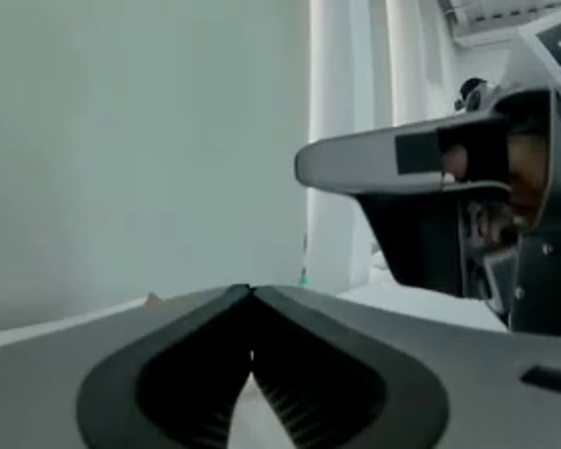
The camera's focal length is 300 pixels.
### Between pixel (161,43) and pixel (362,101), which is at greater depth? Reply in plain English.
Of pixel (161,43) and pixel (362,101), the one with the larger depth is pixel (362,101).

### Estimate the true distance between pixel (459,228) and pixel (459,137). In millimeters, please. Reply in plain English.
Measured point to point, pixel (459,228) and pixel (459,137) are 44 mm apart.

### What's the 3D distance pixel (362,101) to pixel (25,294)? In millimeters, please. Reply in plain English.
The Euclidean distance from pixel (362,101) to pixel (25,294) measures 1226 mm.

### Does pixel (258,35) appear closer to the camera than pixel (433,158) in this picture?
nope

